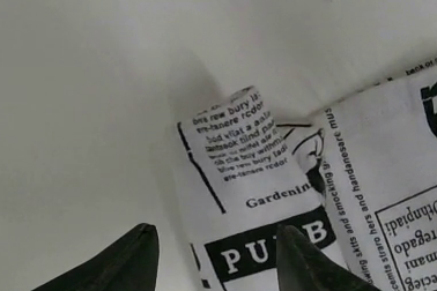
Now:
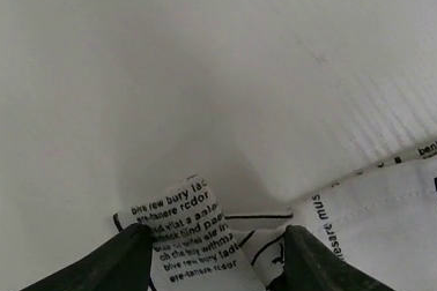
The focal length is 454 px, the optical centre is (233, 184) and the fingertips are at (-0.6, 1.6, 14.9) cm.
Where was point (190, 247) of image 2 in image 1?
[246, 152]
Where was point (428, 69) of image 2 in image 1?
[411, 8]
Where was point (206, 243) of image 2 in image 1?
[262, 145]
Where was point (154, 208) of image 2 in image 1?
[215, 119]
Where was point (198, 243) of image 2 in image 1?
[255, 146]
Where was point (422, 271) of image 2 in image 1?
[410, 170]
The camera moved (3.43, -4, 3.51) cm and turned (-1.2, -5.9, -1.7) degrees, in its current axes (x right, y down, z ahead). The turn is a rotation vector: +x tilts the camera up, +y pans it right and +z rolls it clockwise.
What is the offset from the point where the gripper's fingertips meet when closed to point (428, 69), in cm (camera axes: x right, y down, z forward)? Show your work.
Match in image 1: (411, 8)
Lens distortion: small
Without the rotation = (411, 8) rotated by (1.2, 5.9, 1.7) degrees = (475, -6)
Disparity in y = -6 - 69 = -75 px
Pixels from centre = -6 - 184 = -190 px
Depth = (focal length × move down - pixels from centre × move ahead) / disparity = (454 × (-4) - (-190) × 3.51) / (-75) = (-1816 - (-666.9)) / (-75) = -1149.1 / (-75) = 15.3 cm
Right of the camera = (x - centre x) × depth / focal length = (428 - 233) × 15.3 / 454 = 6.6 cm
Down from the camera = (y - centre y) × depth / focal length = (69 - 184) × 15.3 / 454 = -3.9 cm
Offset = (right, down, depth) - fingertips = (6.6, -3.9, 15.3) - (-0.6, 1.6, 14.9) = (7.2, -5.5, 0.4) cm
Would closing now pinch that exact spot? no
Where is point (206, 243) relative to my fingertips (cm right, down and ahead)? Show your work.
Match in image 1: (262, 145)
Lens distortion: small
Without the rotation = (262, 145) rotated by (1.2, 5.9, 1.7) degrees = (311, 136)
Disparity in y = 136 - 243 = -107 px
Pixels from centre = 136 - 184 = -48 px
Depth = (focal length × move down - pixels from centre × move ahead) / disparity = (454 × (-4) - (-48) × 3.51) / (-107) = (-1816 - (-168.48)) / (-107) = -1647.52 / (-107) = 15.4 cm
Right of the camera = (x - centre x) × depth / focal length = (206 - 233) × 15.4 / 454 = -0.9 cm
Down from the camera = (y - centre y) × depth / focal length = (243 - 184) × 15.4 / 454 = 2.0 cm
Offset = (right, down, depth) - fingertips = (-0.9, 2.0, 15.4) - (-0.6, 1.6, 14.9) = (-0.3, 0.4, 0.5) cm
Would closing now pinch that exact spot? yes
